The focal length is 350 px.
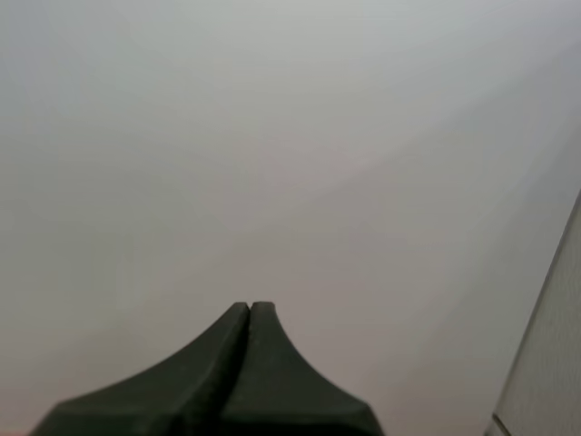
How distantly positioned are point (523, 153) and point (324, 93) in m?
0.252

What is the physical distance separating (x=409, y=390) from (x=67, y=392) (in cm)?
49.2

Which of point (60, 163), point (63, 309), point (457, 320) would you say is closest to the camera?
point (60, 163)

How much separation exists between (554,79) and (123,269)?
54.3cm

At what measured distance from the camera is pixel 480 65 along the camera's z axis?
37.6 cm

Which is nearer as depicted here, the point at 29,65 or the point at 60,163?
the point at 29,65

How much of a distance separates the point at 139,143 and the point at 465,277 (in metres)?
0.436

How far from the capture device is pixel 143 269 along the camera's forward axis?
1.396 feet

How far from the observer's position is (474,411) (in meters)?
0.554

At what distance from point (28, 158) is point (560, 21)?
1.895 ft

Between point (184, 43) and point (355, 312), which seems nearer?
point (184, 43)

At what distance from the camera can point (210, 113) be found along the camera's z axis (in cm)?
36.7

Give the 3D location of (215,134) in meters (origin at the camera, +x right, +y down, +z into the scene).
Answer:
(-0.083, -0.093, 0.376)

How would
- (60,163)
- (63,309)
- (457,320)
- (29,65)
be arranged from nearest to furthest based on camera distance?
(29,65) → (60,163) → (63,309) → (457,320)

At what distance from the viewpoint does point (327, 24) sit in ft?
1.138

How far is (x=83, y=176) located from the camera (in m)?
0.379

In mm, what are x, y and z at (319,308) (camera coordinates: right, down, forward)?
(35, 115, 466)

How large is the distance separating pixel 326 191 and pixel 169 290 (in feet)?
0.754

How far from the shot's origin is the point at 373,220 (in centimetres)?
42.8

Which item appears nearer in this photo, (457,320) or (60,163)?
(60,163)

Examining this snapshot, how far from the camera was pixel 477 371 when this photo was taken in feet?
1.732

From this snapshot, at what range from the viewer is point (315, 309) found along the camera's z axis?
0.466 meters

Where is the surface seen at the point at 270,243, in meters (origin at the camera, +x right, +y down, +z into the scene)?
(-0.028, 0.027, 0.427)
